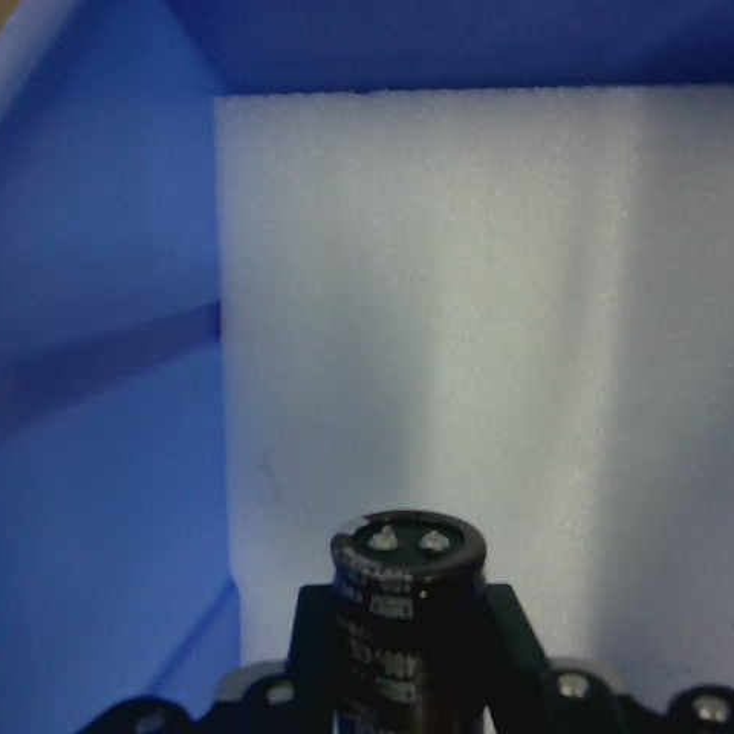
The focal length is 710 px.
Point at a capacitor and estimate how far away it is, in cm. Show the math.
Location: (407, 565)
Endpoints: (335, 622), (477, 622)
Size in pixels = 477 − 335 = 142 px
True size ≈ 2.8 cm
Distance from the camera = focal length × true size / size in pixels = 710 × 2.8 / 142 = 14.0 cm
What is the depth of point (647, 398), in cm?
18.2
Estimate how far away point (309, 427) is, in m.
0.203
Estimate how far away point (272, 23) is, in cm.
15.6
